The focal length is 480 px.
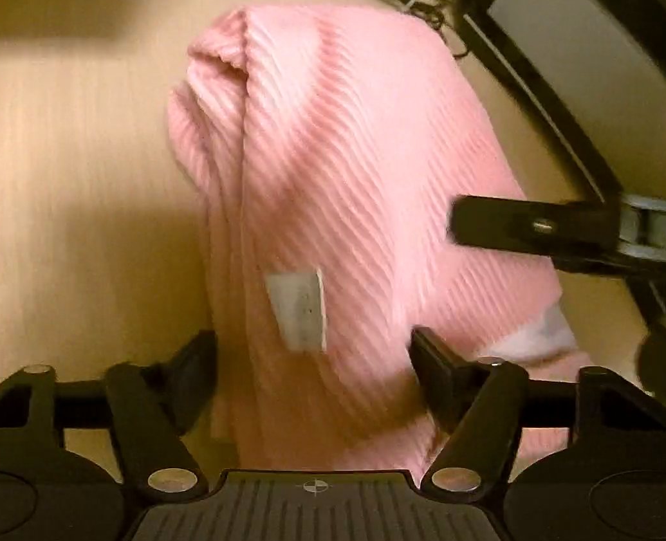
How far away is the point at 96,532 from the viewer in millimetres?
51

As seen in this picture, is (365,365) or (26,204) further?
(26,204)

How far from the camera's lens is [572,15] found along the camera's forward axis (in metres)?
0.35

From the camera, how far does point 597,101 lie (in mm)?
349

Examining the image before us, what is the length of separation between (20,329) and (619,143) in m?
0.42

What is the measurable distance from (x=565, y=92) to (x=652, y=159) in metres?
0.10

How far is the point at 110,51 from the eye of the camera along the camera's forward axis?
21.9cm

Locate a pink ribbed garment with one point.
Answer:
(343,159)

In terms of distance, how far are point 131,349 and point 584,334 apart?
27.6cm

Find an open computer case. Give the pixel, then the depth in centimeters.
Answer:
(634, 26), 30.8 centimeters

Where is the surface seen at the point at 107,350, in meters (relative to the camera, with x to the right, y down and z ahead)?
(-0.078, 0.030, 0.155)

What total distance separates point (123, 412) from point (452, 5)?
1.623 ft

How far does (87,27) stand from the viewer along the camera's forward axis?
0.22 meters

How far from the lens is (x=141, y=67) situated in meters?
0.22

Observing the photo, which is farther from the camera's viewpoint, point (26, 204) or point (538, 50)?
point (538, 50)

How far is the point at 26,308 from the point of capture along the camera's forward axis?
146 mm

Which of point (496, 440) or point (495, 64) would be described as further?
point (495, 64)

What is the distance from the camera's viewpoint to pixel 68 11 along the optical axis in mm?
217

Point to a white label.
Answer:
(300, 309)

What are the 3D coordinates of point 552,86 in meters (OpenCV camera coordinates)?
(0.199, -0.160, 0.377)
